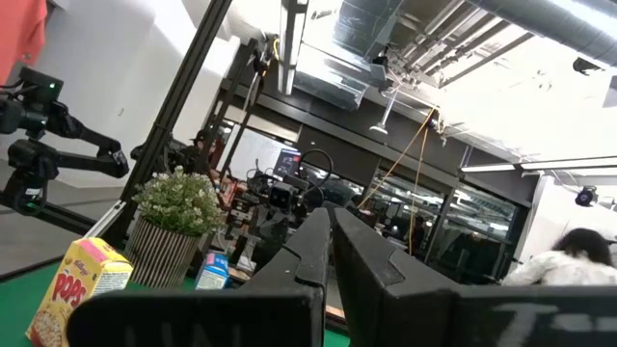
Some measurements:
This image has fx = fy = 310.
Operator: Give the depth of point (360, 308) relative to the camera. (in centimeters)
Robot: About 7.3 cm.
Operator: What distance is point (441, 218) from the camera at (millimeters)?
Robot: Point (441, 218) sits about 4598 mm away.
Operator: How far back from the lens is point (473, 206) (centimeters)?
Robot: I'd say 466.1 cm.
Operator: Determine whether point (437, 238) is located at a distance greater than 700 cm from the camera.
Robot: no
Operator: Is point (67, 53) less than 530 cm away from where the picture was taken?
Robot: yes
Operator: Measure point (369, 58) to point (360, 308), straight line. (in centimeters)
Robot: Around 346.3 cm.
